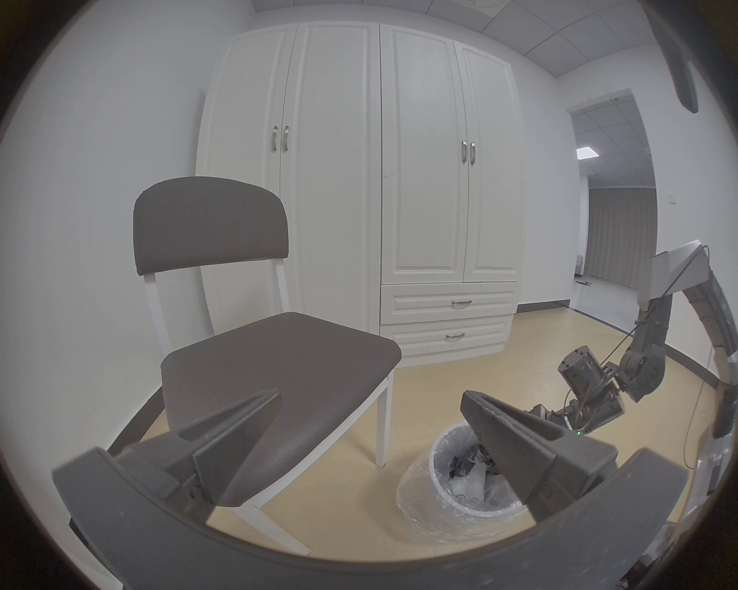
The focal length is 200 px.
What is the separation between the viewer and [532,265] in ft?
5.118

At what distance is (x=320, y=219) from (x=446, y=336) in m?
0.807

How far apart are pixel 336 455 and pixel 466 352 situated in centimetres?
84.0

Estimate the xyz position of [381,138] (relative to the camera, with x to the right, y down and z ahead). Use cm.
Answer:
(5.1, -63.1, 66.5)

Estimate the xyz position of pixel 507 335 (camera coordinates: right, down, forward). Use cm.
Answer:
(82.5, 23.5, 103.1)

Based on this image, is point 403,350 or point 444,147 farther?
point 403,350

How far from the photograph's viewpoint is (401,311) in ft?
2.895

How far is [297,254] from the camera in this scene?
759 mm

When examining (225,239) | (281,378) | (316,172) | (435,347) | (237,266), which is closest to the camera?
(281,378)

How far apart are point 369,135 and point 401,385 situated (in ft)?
3.537

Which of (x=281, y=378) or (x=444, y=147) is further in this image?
(x=444, y=147)

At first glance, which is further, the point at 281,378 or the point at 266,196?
the point at 266,196

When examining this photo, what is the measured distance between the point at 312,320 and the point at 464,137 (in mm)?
984

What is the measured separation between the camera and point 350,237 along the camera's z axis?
30.33 inches

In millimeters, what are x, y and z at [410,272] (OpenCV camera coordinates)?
(179, -102, 838)

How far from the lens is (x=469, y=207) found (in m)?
0.794

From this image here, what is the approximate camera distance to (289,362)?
1.028 ft

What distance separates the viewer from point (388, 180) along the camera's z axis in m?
0.722

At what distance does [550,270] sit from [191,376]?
102.41 inches

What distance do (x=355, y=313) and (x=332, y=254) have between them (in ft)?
0.885

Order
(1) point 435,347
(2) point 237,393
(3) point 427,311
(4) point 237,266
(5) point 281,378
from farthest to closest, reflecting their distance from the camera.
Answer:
(1) point 435,347 > (3) point 427,311 > (4) point 237,266 > (5) point 281,378 > (2) point 237,393

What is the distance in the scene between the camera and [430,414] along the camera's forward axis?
2.265 ft

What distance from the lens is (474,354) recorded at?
3.412 feet
